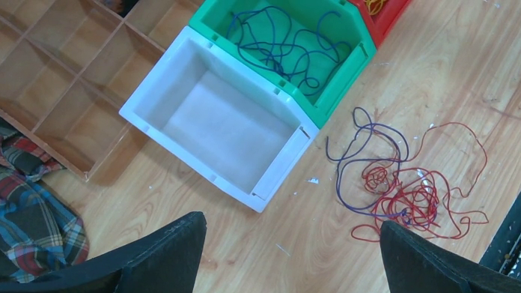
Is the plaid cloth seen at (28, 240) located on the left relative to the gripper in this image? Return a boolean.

True

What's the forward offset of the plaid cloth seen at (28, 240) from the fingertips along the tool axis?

About 0.10 m.

